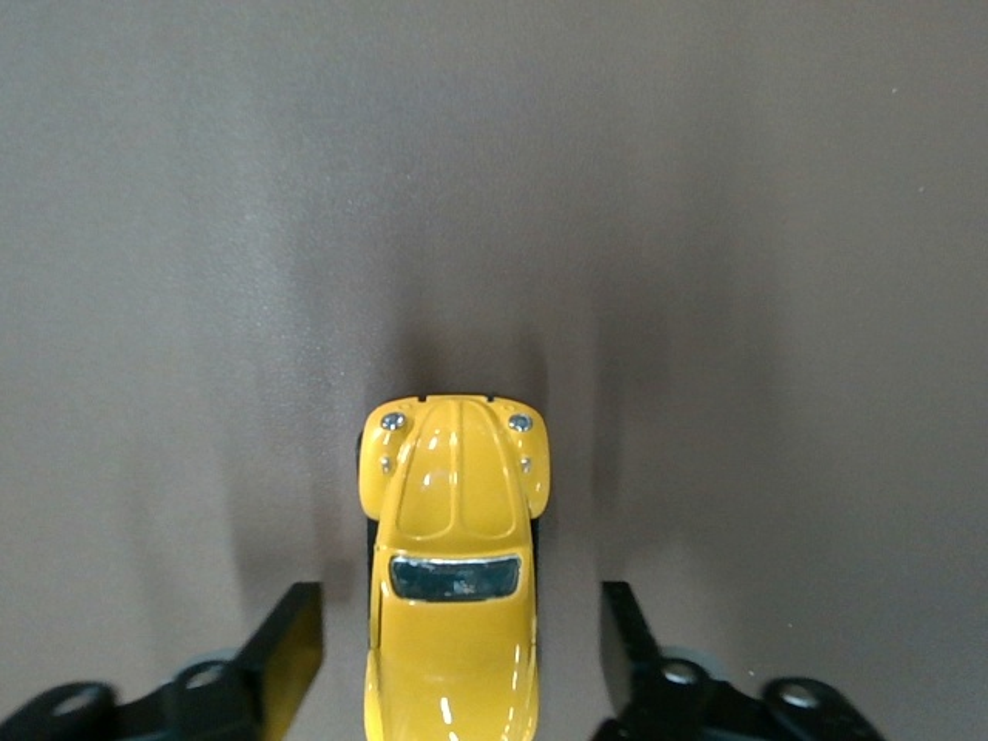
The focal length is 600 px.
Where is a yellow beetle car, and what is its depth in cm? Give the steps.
Location: (451, 573)
Opposite edges: (371, 568), (534, 568)
Span in the image = 534 - 371 = 163 px
Physical span ~ 3.6 cm
Distance from the camera = focal length * physical span / span in the image = 600 * 3.6 / 163 = 13.3 cm
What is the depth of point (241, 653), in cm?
12.0
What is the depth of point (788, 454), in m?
0.171
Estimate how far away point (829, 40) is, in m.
0.157
